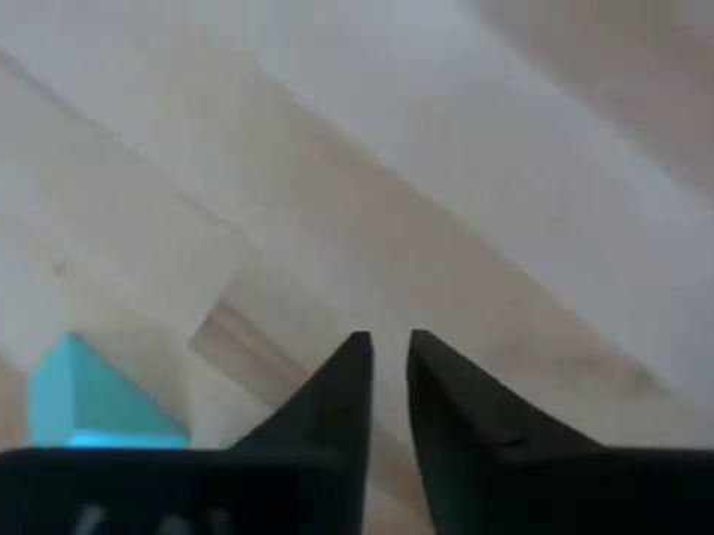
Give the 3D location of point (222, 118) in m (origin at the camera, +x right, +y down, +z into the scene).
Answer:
(-0.038, -0.043, 0.138)

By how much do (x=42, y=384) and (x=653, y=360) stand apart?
0.20 metres

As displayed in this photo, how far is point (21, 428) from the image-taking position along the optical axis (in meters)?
0.18

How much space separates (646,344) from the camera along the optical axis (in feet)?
0.45

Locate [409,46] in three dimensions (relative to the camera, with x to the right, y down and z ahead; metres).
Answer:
(0.014, -0.057, 0.126)

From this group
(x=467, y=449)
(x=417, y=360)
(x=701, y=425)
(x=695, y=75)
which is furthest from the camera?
(x=701, y=425)

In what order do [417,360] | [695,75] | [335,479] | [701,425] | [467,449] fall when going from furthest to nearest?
1. [701,425]
2. [695,75]
3. [417,360]
4. [467,449]
5. [335,479]

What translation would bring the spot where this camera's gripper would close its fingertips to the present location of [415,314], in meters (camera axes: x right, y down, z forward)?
(0.010, -0.006, 0.035)

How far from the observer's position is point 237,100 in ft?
0.45

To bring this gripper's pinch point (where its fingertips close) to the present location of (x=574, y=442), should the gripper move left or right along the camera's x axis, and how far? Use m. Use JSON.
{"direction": "right", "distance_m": 0.020}

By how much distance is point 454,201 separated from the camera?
13.5 cm

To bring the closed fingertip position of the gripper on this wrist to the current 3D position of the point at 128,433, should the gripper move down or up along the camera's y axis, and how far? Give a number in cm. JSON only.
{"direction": "down", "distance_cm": 3.4}

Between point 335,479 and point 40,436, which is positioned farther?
point 40,436

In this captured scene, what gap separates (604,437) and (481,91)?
108 millimetres

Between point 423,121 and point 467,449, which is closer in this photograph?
point 467,449

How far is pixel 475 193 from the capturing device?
133mm

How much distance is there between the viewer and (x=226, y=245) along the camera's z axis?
14.8cm

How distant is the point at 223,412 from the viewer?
163mm

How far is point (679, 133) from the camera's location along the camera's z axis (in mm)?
122

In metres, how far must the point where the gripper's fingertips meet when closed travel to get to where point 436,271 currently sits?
0.04

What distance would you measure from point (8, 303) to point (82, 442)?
60mm

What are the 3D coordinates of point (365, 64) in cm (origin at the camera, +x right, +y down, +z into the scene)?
(0.2, -5.4, 12.9)

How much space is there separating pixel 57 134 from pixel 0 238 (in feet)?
0.14

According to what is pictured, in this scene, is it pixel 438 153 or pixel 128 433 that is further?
pixel 128 433

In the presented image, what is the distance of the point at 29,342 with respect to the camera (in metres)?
0.17

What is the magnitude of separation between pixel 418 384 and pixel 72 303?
0.426ft

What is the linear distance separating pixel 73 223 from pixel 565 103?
0.492 ft
